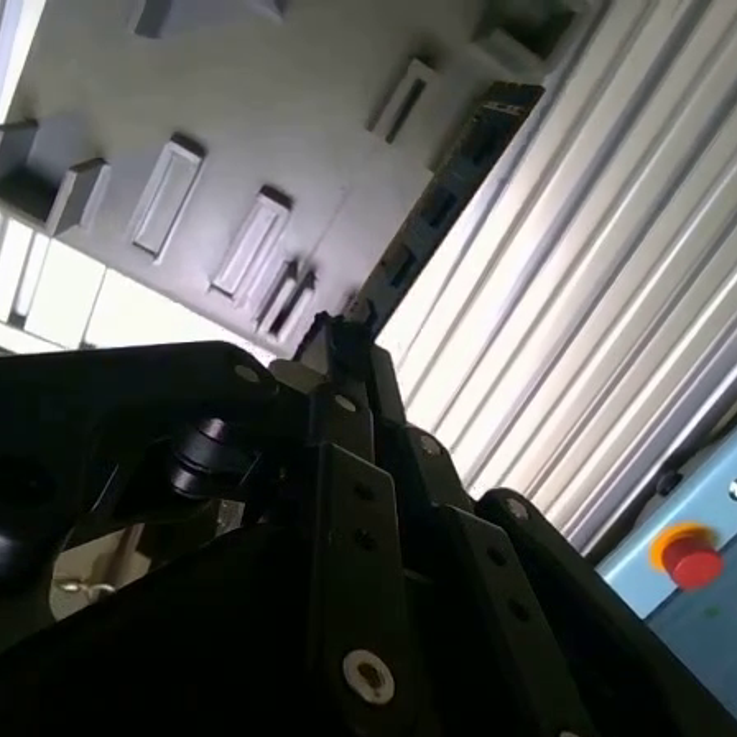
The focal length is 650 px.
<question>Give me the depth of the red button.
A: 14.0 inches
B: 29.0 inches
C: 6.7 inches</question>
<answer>A</answer>
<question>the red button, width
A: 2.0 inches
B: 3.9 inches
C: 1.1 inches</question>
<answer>C</answer>
